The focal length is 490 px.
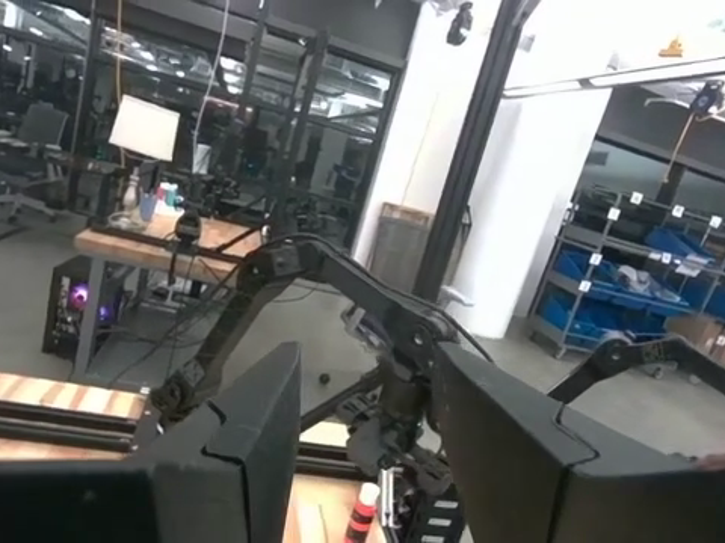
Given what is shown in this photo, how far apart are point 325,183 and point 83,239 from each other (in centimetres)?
322.8

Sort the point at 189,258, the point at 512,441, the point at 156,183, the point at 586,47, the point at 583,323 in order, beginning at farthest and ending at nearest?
the point at 583,323 > the point at 586,47 > the point at 156,183 > the point at 189,258 > the point at 512,441

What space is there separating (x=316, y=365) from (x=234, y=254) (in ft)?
3.906

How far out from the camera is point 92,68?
377.5cm

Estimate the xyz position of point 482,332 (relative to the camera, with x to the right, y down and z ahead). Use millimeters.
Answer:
(1093, 564, 4575)

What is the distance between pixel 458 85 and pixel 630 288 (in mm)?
2494

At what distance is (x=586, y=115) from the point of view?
428.7 cm

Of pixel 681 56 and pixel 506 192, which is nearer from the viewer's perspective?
pixel 681 56

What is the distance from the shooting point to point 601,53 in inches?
136.57

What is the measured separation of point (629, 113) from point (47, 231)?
569.6 cm

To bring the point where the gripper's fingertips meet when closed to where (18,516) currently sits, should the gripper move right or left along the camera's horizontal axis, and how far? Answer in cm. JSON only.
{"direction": "left", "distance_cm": 2.8}

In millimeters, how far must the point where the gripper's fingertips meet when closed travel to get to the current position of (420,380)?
507

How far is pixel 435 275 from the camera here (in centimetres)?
80.8

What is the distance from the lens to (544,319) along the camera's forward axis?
496.8 cm

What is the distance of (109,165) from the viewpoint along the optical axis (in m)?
3.588

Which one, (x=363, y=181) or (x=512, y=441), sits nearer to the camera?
(x=512, y=441)

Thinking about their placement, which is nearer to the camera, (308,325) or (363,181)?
(308,325)

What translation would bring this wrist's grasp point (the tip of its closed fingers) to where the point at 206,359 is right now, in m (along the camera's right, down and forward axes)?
(-0.254, 0.121, 0.657)

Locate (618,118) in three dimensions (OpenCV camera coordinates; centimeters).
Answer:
(253.0, -152.2, 501.0)

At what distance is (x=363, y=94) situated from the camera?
4821 mm

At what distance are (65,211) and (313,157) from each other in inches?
91.98

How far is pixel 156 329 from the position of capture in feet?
9.144

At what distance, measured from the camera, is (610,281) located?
15.480ft

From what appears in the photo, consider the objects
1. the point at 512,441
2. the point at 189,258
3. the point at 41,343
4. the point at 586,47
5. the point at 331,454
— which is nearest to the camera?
the point at 512,441

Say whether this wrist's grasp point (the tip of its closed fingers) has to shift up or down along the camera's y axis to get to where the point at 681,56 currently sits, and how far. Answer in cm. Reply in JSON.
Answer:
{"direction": "up", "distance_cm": 109.6}

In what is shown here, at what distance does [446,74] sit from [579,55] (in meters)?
1.295

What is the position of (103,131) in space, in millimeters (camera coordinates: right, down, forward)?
(-2107, -1135, 3842)
